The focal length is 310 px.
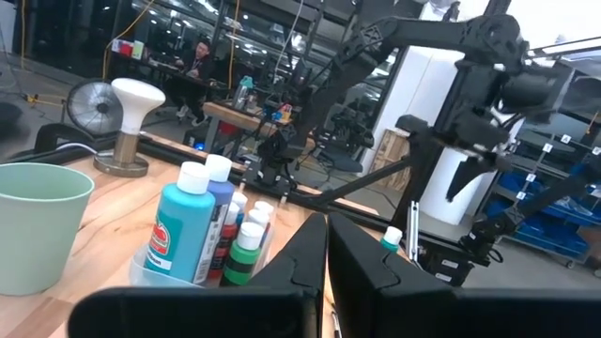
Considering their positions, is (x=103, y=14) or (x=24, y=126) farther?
(x=103, y=14)

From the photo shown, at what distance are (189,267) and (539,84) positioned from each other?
19.55 inches

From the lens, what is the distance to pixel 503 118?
44.5cm

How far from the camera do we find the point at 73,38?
355.0 cm

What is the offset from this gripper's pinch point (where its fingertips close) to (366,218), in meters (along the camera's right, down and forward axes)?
(0.160, 0.105, 0.699)

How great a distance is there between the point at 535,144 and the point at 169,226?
442.9cm

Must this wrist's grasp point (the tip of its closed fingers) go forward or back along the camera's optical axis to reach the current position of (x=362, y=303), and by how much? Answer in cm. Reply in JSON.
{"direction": "back", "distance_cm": 4.2}

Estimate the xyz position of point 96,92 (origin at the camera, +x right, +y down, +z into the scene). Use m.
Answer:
(-1.912, -0.735, 2.789)

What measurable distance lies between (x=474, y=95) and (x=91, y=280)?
1.820ft

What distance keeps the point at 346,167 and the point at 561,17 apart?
2.48m

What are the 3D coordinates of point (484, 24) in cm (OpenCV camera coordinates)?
(27.0, -21.8, 44.6)

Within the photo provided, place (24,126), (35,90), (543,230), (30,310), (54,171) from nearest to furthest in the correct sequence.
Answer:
(30,310) < (54,171) < (24,126) < (35,90) < (543,230)

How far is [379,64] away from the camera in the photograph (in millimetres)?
615

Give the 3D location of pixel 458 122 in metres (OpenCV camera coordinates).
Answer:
(0.230, -0.073, 0.446)

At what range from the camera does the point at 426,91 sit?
13.665 ft

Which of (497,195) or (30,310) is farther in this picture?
(497,195)

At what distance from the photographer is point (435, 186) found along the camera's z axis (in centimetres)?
353.5

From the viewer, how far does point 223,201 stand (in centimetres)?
33.1

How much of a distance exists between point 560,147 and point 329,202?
4.14 metres

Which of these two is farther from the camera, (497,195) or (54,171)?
(497,195)

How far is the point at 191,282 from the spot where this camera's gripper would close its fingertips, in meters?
0.27

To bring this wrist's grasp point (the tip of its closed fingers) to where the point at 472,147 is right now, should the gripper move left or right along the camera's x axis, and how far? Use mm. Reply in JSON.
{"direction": "right", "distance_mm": 251}

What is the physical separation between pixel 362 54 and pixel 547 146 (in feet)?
13.50

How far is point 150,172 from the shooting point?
650 mm

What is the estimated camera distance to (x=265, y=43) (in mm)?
3848

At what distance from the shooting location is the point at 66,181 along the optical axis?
31.3 cm

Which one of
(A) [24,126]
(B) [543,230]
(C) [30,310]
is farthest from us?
(B) [543,230]
